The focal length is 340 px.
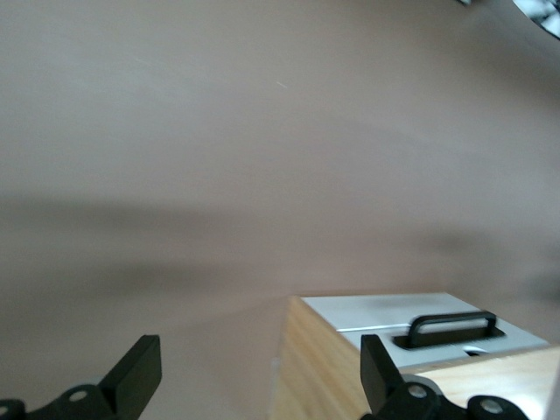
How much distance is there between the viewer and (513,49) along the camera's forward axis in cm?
59.6

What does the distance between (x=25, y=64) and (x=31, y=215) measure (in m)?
0.15

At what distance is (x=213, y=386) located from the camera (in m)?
0.49

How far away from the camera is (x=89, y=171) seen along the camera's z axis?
0.36 m

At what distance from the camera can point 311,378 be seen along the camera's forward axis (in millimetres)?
452

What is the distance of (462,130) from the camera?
0.59 metres

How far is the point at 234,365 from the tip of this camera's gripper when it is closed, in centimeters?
37.4

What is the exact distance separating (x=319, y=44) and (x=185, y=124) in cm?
20.6

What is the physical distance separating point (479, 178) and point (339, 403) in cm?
48.5

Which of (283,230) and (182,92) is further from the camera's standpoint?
(283,230)

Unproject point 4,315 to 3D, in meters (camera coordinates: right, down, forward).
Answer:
(-0.297, 0.109, 0.360)

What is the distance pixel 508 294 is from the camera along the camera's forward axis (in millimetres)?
763

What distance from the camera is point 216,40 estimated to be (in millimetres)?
389

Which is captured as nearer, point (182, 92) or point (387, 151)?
point (182, 92)

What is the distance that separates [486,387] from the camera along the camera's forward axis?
41.4 centimetres

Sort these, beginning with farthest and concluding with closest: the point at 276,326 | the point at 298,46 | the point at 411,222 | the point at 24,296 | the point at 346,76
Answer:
the point at 411,222, the point at 276,326, the point at 346,76, the point at 298,46, the point at 24,296

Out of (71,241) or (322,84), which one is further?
(322,84)

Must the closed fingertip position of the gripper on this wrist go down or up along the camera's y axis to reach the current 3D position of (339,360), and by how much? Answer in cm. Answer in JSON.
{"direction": "down", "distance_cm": 11.3}

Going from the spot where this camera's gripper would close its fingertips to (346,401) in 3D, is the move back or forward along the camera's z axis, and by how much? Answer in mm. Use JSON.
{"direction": "forward", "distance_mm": 221}

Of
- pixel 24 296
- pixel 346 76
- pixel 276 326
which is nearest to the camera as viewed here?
pixel 24 296

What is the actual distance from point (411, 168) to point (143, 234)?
42.1 cm

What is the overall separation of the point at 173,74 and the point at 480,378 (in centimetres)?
50.6

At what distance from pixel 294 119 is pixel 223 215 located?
0.16 m

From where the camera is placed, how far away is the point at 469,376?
15.47 inches

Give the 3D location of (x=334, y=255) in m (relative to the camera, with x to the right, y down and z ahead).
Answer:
(0.081, 0.064, 0.530)

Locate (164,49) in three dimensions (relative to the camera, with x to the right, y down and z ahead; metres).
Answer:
(-0.130, -0.180, 0.369)

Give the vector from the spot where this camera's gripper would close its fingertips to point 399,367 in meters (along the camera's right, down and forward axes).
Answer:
(0.136, 0.104, 0.200)
